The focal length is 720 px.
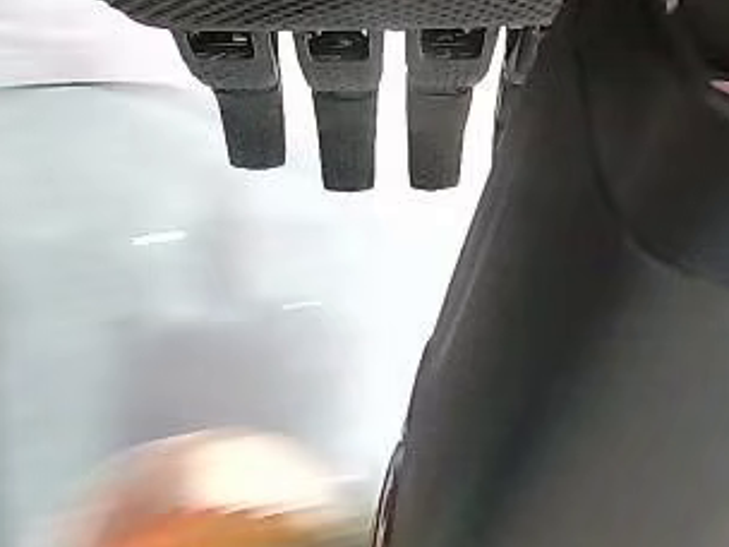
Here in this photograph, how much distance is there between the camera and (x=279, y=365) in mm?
494

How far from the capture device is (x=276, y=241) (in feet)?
1.697

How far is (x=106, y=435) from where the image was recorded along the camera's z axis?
1.248ft

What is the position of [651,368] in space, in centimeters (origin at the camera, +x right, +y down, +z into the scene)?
(2.3, 0.8, 5.8)

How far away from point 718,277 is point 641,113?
1.3 cm

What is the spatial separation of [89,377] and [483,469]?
34.5cm

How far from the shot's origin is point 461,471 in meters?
0.074

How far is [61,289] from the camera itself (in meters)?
0.381

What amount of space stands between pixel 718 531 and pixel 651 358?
0.025 metres

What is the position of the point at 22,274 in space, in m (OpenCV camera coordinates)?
(-0.167, 0.001, 0.365)

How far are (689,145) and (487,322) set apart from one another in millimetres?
26

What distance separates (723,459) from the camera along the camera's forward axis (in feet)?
0.209

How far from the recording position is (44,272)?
14.76 inches

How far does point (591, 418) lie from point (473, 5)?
1.73 inches

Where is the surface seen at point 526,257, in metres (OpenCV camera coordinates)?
(0.014, -0.001, 0.062)

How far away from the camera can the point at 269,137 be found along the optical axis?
0.152m

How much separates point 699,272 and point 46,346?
1.200 ft

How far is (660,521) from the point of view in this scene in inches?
2.73
